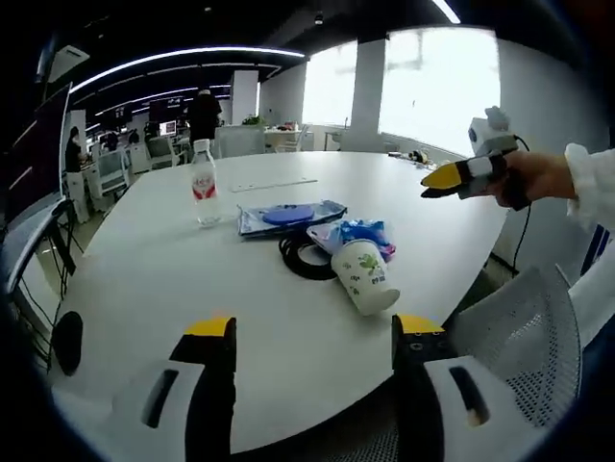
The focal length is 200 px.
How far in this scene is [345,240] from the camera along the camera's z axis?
0.979 ft

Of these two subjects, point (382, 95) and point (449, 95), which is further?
point (382, 95)

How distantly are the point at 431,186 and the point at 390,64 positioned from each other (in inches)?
127.53

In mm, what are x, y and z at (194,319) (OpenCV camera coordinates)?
(-145, 110, 198)

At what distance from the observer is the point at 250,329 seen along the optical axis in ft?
0.661

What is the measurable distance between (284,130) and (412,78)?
2.526 meters

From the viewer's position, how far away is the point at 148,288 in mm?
219

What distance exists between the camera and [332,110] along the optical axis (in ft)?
11.629

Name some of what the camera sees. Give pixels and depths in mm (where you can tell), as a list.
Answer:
- blue disc [289, 216]: 407 mm
- coiled black cable [300, 261]
- round white table [240, 318]: 213 mm
- upright water bottle [203, 186]
- white power strip [272, 183]: 645 mm
- mesh chair [524, 337]

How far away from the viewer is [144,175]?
2.504ft

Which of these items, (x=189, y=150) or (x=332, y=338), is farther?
(x=189, y=150)

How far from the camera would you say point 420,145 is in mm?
2239

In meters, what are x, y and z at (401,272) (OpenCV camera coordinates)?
(0.143, 0.072, 0.305)

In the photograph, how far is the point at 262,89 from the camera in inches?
216.87

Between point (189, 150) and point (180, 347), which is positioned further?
point (189, 150)

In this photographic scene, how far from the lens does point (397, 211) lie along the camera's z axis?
0.524 meters

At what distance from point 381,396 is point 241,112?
6.242 metres

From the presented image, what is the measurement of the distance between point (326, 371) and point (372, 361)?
0.051m
